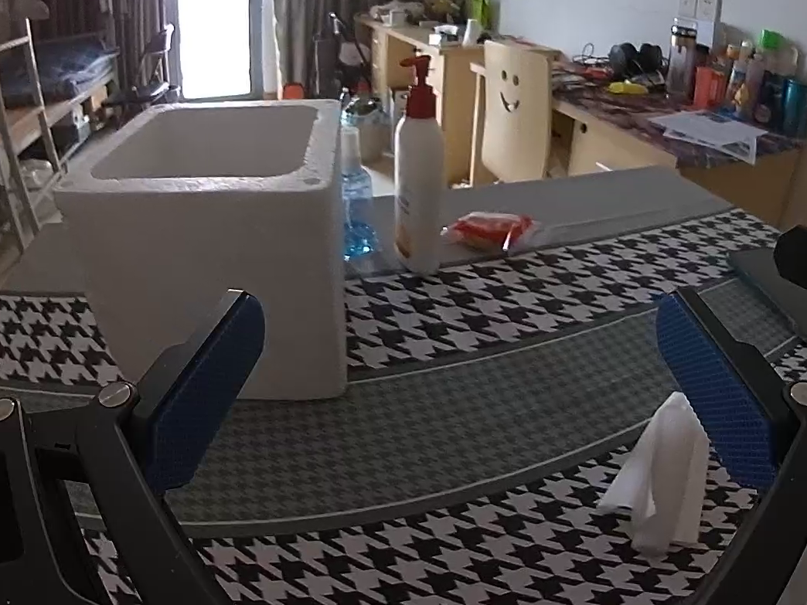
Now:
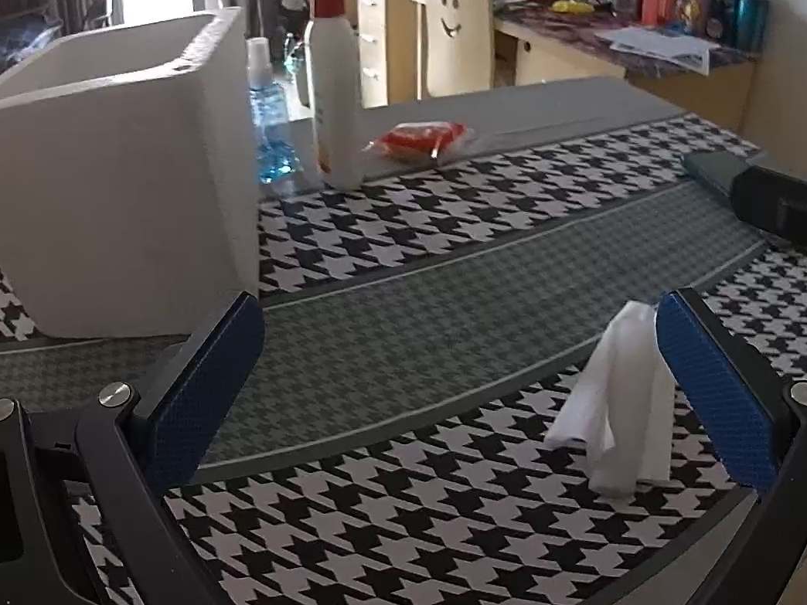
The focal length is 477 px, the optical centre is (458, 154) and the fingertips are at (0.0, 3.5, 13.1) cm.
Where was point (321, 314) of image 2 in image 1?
[406, 390]
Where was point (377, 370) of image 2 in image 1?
[456, 443]
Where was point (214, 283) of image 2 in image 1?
[314, 362]
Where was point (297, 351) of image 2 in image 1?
[384, 423]
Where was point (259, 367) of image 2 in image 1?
[347, 434]
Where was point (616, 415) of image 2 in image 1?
[658, 488]
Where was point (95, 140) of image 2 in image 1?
[219, 235]
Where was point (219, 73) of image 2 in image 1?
[334, 181]
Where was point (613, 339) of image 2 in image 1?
[659, 424]
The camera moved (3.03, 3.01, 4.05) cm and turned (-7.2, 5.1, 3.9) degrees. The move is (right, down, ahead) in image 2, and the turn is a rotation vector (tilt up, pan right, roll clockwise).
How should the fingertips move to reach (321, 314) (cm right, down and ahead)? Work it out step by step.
Same point in image 1: (406, 390)
Lens distortion: too large to triangulate
Estimated depth ~ 27.6 cm
Right of the camera ~ -8.5 cm
Down from the camera ~ 9.9 cm
From the fingertips = (right, down, depth) - fingertips = (-8.5, 9.9, 27.6) - (0.0, 3.5, 13.1) = (-8.5, 6.4, 14.5) cm
If I closed now, would that point be between the fingertips? no
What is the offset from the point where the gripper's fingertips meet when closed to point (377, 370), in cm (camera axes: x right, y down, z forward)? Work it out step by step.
Same point in image 1: (456, 443)
Lens distortion: too large to triangulate
Estimated depth ~ 24.1 cm
Right of the camera ~ -4.5 cm
Down from the camera ~ 11.9 cm
From the fingertips = (right, down, depth) - fingertips = (-4.5, 11.9, 24.1) - (0.0, 3.5, 13.1) = (-4.5, 8.4, 11.0) cm
If I closed now, would that point be between the fingertips? no
